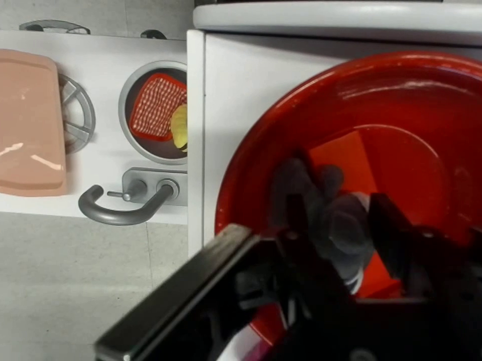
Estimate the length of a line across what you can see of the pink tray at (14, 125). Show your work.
True span ≈ 22.6 cm
Edges: (5, 50), (19, 195)
Apparent span = √((19 − 5)² + (195 − 50)²) = 146 px
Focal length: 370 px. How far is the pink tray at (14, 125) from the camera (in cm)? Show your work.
Distance from the camera = focal length × true span ÷ apparent span = 370 × 22.6 ÷ 146 = 57.3 cm
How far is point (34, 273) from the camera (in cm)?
119.9
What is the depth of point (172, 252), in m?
1.15
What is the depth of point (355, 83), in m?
0.16
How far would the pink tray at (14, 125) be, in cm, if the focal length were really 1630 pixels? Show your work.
Distance from the camera = focal length × true span ÷ apparent span = 1630 × 22.6 ÷ 146 = 252.3 cm
